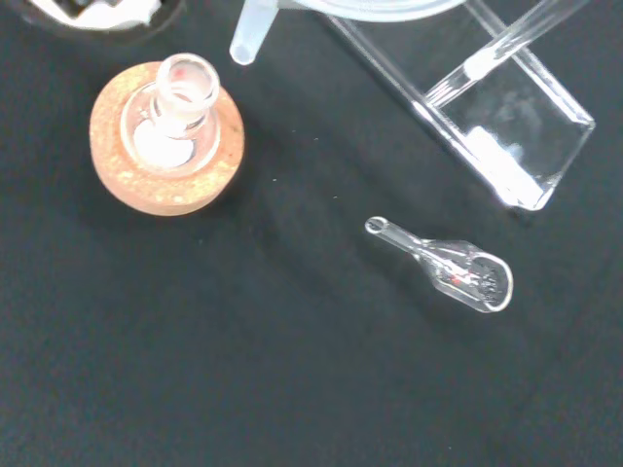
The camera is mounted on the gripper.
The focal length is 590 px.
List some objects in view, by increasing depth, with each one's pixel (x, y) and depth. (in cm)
- clear glass tube: [170, 125], 28.6 cm
- round cork ring: [144, 191], 30.4 cm
- clear glass tube: [546, 15], 34.7 cm
- clear glass scoop: [459, 269], 37.6 cm

